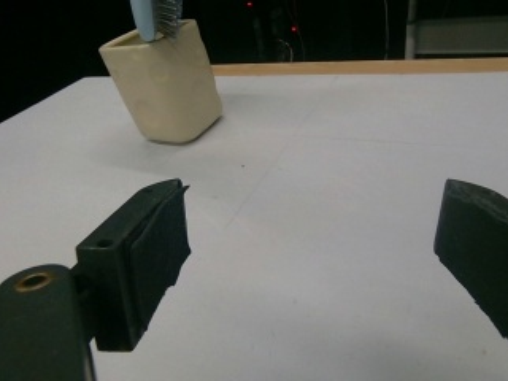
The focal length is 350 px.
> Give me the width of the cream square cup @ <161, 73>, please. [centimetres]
approx. 9.5 cm
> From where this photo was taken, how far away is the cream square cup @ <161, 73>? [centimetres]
approx. 32.2 cm
